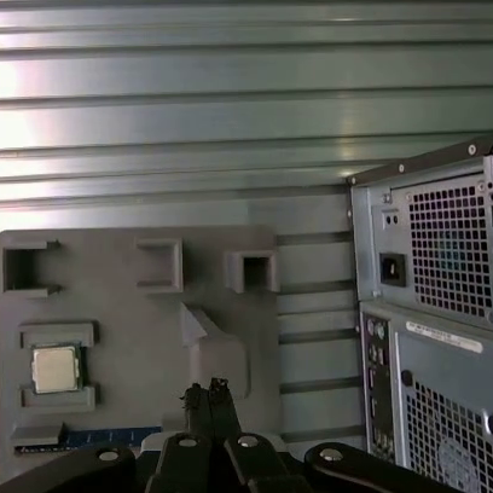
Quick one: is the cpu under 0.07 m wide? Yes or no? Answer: yes
